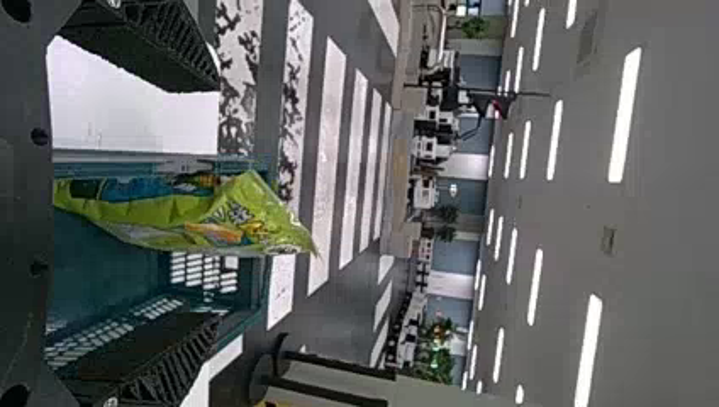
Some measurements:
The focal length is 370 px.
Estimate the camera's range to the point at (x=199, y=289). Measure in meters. Approximately 0.491 m.
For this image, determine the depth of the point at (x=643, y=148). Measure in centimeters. Close to 312.9 cm.
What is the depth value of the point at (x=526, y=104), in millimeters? Somewhere near 8548 mm.
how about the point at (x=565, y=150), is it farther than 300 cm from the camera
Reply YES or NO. YES.
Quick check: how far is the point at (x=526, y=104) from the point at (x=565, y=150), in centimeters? About 373.1 cm, straight-line.
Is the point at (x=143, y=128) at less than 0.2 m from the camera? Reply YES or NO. NO.
